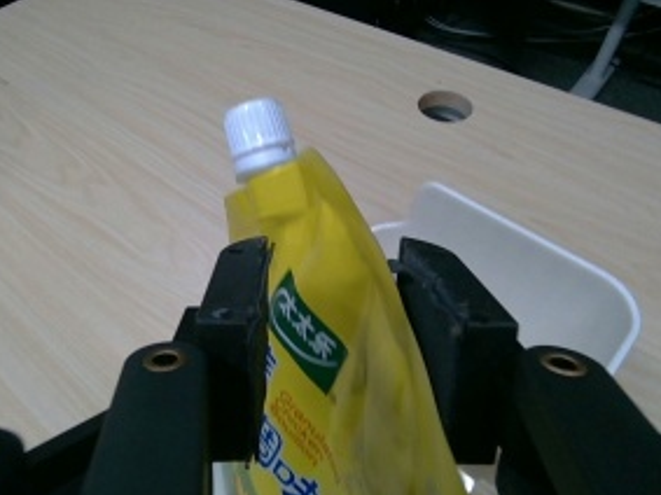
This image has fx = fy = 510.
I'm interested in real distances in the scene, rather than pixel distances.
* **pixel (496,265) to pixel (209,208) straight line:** 0.215 meters
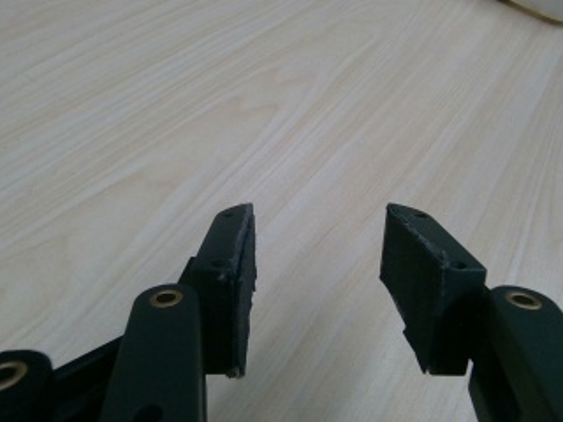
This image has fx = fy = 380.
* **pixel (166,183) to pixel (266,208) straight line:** 0.052 meters
